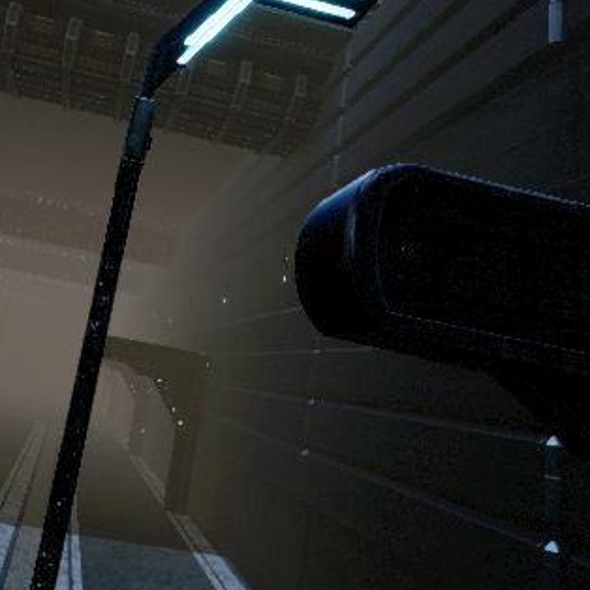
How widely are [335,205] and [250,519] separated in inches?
519

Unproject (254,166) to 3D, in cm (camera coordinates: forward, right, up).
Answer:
(1969, -139, 432)

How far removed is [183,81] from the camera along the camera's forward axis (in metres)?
13.0

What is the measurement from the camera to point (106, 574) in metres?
12.4

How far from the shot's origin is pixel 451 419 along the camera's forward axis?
836 centimetres

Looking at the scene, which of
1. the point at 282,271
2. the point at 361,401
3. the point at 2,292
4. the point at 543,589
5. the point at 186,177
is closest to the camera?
the point at 543,589

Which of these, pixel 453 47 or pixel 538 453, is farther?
pixel 453 47

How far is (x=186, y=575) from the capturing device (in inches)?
536

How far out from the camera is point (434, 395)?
8379 mm

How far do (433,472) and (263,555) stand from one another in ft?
21.9

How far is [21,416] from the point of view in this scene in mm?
37933

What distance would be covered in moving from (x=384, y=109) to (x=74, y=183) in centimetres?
1966

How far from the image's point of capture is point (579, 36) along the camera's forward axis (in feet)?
23.1

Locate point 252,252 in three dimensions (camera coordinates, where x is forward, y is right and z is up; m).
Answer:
(18.63, -1.38, 1.37)

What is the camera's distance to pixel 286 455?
41.6 feet

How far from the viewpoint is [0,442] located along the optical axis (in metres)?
25.7

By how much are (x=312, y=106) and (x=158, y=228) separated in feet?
64.2

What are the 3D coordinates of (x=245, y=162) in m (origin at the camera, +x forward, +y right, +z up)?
(20.93, -1.81, 4.74)

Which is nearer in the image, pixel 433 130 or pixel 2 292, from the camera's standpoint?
pixel 433 130

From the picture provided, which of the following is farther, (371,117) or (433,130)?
(371,117)

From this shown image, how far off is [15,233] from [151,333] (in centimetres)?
1106

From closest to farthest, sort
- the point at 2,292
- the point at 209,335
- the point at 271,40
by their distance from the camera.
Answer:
the point at 271,40
the point at 209,335
the point at 2,292

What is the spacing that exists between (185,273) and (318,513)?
741 inches
